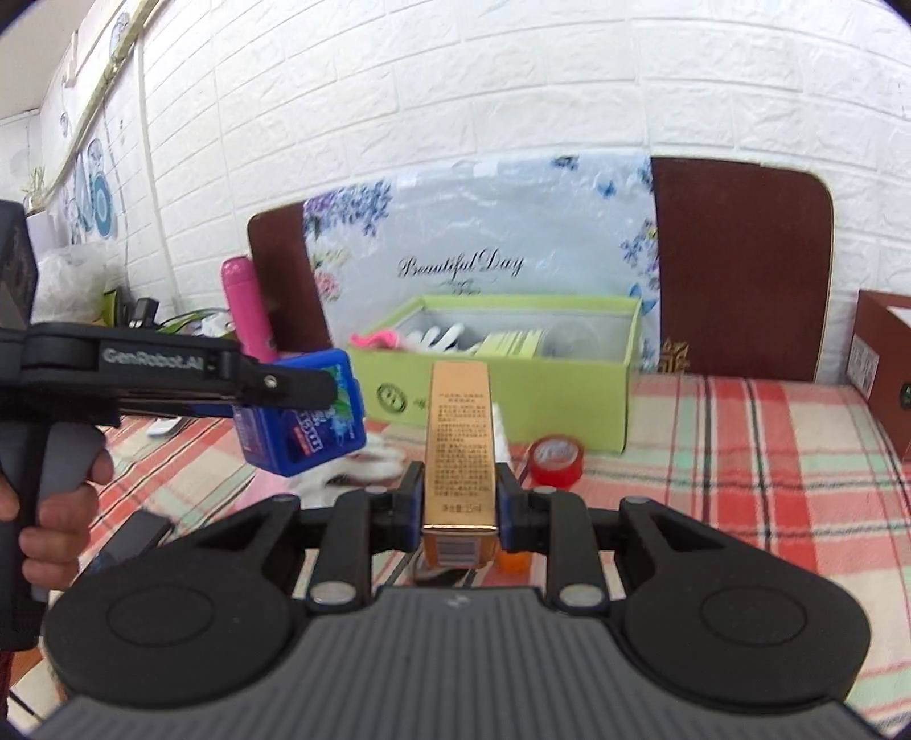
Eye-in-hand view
| the brown box at (460, 476) distance from lens | 5.0 inches |
| object width the brown box at (460, 476) | 0.8 inches |
| depth reading for the green box at (580, 397) | 12.9 inches |
| dist the green box at (580, 397) to the brown box at (460, 476) | 8.8 inches |
